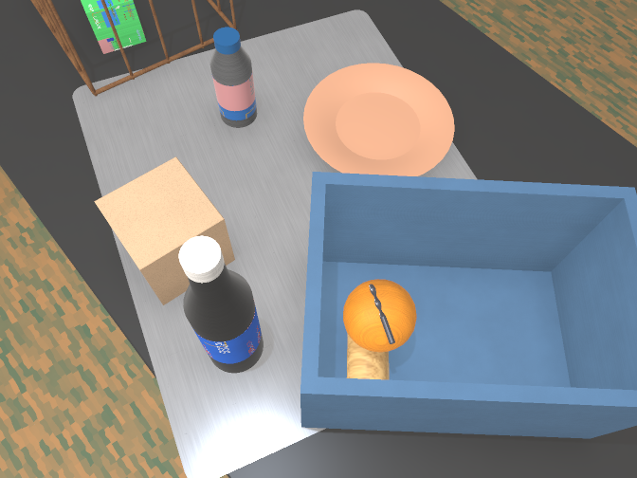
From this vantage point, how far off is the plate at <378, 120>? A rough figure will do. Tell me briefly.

The z-distance from the camera to the plate at <378, 120> is 739 mm.

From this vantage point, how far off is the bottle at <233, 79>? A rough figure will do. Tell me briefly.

The z-distance from the camera to the bottle at <233, 79> is 653 mm.

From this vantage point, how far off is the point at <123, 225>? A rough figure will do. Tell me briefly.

The z-distance from the camera to the point at <123, 225> is 549 mm.

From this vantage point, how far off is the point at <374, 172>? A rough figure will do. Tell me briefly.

The z-distance from the camera to the point at <374, 172> is 690 mm.

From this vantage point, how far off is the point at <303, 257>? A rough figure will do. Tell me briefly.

The z-distance from the camera to the point at <303, 257> is 647 mm.

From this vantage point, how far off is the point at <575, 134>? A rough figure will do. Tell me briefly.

The z-distance from the camera to the point at <575, 134> is 743 mm.

